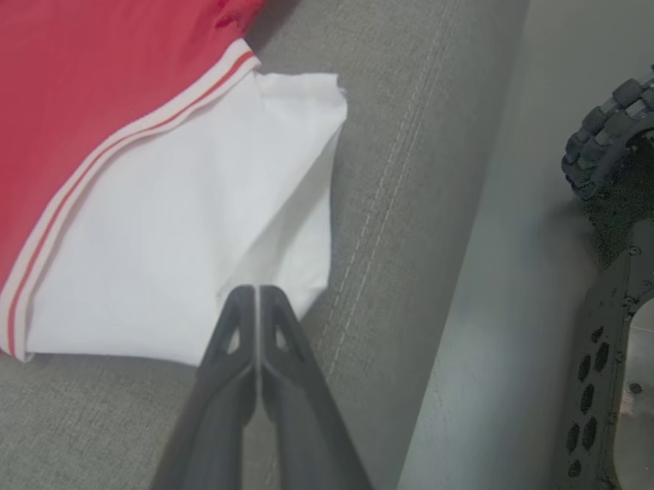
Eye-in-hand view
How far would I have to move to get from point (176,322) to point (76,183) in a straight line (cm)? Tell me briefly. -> Taking depth into account, point (176,322) and point (76,183) are 8.5 centimetres apart.
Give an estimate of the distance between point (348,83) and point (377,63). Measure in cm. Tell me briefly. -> The direct distance between point (348,83) and point (377,63) works out to 2.2 centimetres.
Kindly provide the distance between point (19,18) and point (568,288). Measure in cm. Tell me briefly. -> The distance of point (19,18) from point (568,288) is about 53.4 centimetres.
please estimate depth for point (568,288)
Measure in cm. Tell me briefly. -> The distance from the camera to point (568,288) is 47.1 centimetres.
